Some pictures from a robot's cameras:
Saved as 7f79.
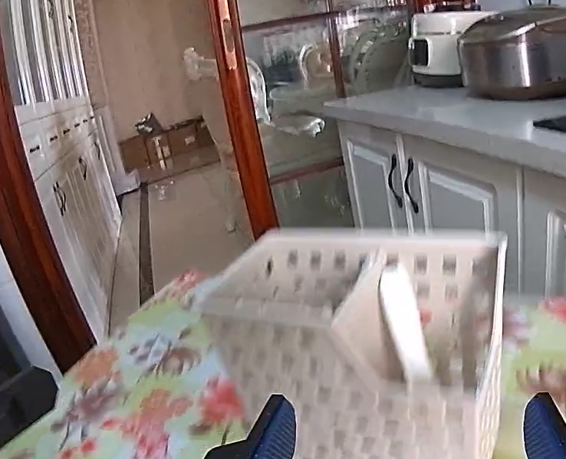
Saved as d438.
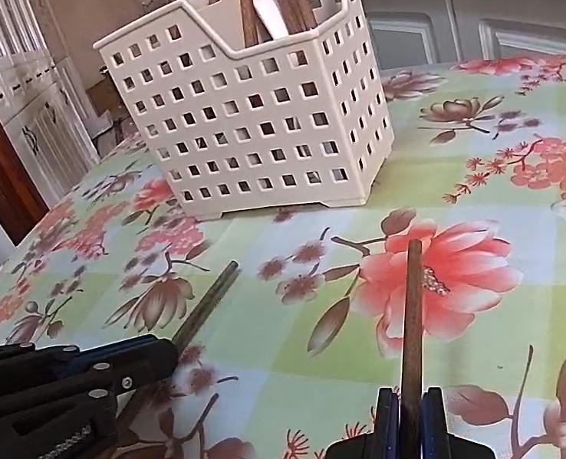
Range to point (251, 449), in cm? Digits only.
17.3
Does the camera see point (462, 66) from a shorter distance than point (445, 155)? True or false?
false
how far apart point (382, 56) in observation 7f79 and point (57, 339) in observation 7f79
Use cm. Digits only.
142.2
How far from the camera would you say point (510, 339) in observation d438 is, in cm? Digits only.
16.3
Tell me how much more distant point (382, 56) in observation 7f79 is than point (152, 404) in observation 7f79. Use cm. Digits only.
114.7
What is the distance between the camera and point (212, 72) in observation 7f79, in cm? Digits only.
228.1
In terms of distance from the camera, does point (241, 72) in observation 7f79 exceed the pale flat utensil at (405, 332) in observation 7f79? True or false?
true
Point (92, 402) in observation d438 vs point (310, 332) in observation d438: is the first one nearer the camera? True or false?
true
